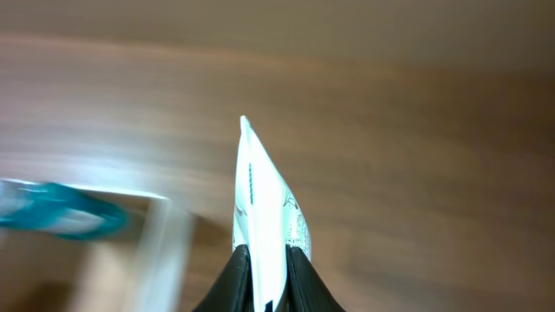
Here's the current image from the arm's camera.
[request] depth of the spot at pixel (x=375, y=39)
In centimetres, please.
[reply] 43.2cm
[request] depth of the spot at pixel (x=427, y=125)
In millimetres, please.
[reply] 436mm
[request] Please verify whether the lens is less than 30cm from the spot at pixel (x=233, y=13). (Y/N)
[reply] N
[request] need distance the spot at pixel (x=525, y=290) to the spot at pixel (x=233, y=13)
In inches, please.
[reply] 21.1in
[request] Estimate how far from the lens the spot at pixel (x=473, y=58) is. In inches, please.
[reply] 17.2in
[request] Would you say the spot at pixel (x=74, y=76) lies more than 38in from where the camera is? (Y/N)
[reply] N
